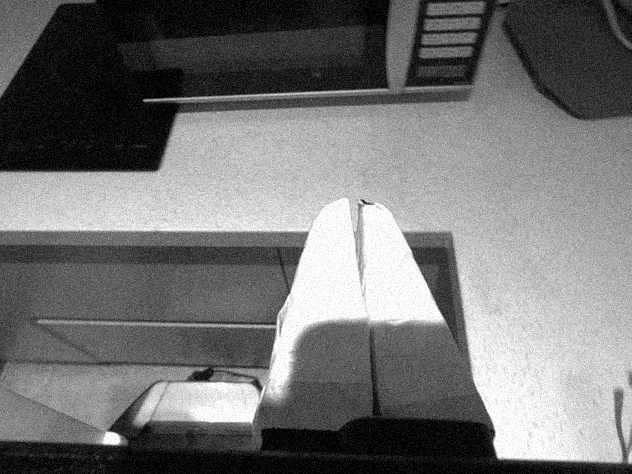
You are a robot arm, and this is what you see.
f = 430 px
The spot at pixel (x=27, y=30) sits 84.5cm from the camera.
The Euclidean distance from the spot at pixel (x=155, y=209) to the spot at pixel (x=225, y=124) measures 16.7cm.
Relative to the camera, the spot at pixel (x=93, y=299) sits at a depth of 72.4cm.
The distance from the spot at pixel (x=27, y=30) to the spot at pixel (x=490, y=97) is 90.1cm.
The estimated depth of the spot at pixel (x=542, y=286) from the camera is 46.7cm.
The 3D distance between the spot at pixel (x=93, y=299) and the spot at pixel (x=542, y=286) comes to 69.1cm.
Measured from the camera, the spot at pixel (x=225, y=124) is 63.2cm away.
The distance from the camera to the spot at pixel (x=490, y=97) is 59.9cm.
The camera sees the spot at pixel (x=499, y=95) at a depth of 59.8cm.
